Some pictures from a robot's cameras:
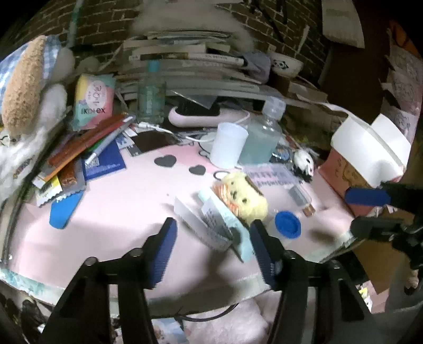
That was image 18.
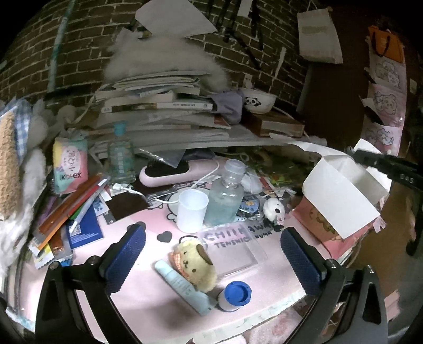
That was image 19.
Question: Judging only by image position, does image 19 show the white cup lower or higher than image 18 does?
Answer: Lower.

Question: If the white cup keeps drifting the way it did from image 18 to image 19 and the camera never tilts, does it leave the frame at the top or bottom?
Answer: Bottom.

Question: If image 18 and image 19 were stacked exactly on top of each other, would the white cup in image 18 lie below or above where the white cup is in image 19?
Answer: Above.

